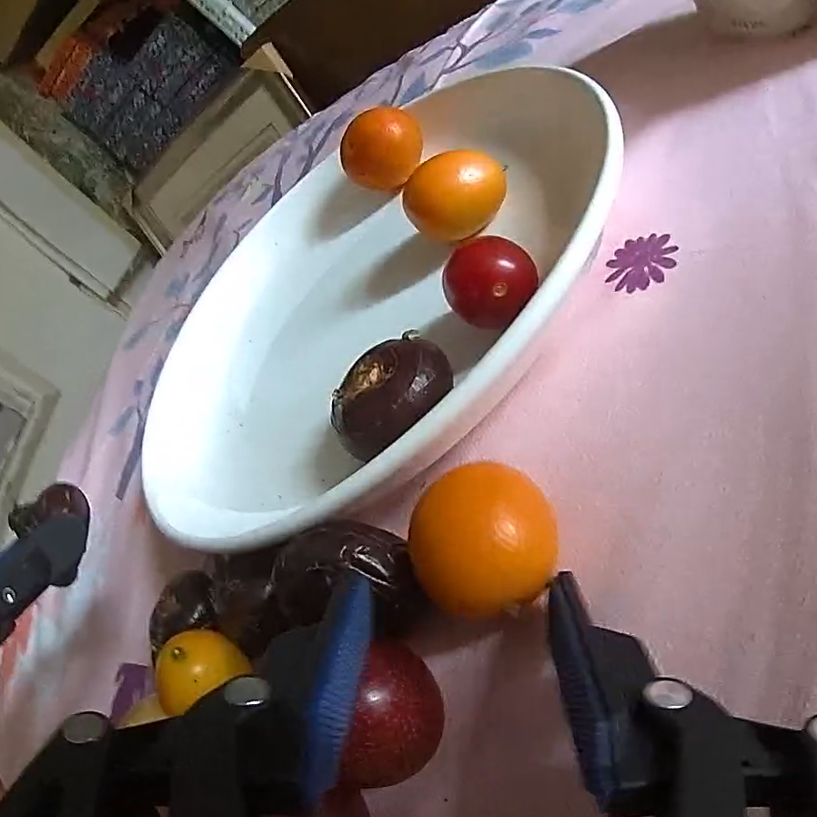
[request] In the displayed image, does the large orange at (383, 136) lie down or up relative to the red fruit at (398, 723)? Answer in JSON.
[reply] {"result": "up"}
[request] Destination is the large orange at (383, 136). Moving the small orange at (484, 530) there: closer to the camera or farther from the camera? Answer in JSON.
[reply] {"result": "farther"}
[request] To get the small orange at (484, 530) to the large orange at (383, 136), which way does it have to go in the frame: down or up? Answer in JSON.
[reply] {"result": "up"}
